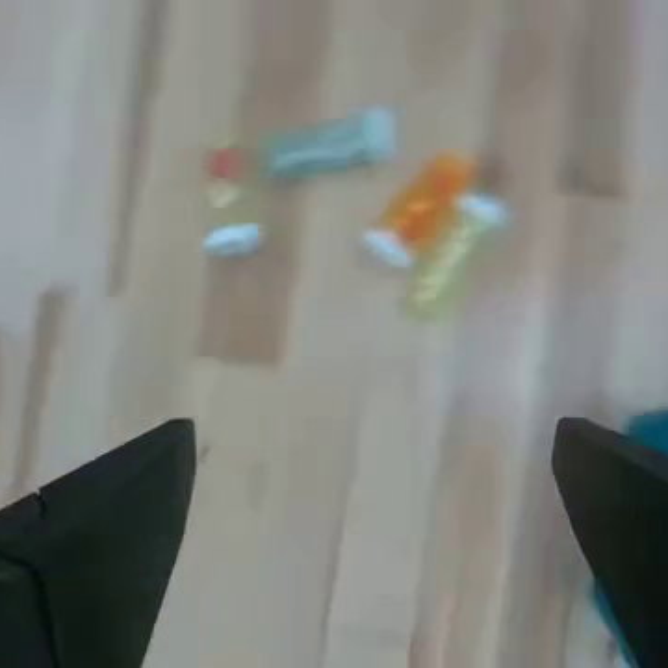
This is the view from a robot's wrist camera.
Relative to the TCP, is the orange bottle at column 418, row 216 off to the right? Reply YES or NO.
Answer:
YES
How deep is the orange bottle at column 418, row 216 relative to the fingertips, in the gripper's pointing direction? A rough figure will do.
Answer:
22 cm
